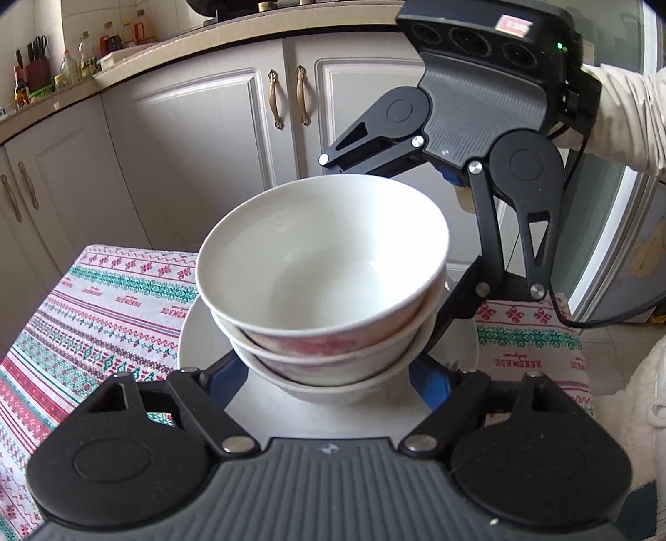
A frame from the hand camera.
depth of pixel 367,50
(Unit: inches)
Approx. 19.8 in

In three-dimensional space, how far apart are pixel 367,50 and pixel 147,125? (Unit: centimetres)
Approx. 62.8 cm

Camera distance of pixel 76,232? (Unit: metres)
Approx. 0.683 m

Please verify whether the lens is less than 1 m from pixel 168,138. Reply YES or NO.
YES

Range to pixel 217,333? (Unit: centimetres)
Approx. 19.5 cm

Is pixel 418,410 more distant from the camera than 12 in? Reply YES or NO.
NO

